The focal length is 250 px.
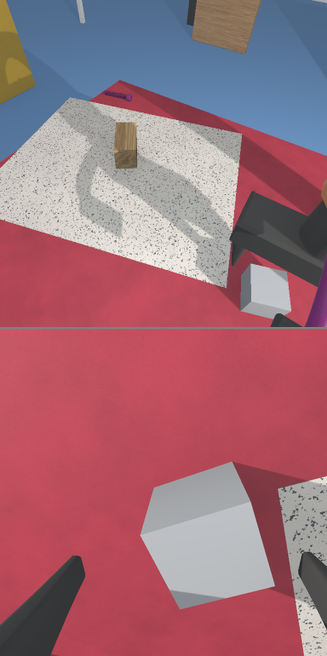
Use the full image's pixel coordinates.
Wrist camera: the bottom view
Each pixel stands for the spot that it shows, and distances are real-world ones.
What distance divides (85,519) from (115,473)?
0.04m

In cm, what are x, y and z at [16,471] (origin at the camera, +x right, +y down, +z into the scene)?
(-7.9, -1.1, 14.6)

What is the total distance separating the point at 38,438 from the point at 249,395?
0.352ft

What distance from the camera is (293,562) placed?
0.515 ft

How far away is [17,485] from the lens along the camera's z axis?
0.15 m

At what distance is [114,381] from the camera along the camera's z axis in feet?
0.40

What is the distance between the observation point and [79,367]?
0.391ft

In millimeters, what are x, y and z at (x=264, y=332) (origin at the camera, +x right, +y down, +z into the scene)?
(43, -68, 105)

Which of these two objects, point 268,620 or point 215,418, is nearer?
point 215,418

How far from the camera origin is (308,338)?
0.343 ft

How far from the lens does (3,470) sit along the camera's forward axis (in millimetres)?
146

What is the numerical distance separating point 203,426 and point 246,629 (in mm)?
156

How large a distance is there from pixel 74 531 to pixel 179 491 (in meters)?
0.07

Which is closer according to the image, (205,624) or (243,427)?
(243,427)

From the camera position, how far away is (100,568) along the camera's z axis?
17.2 cm

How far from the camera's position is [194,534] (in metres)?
0.10
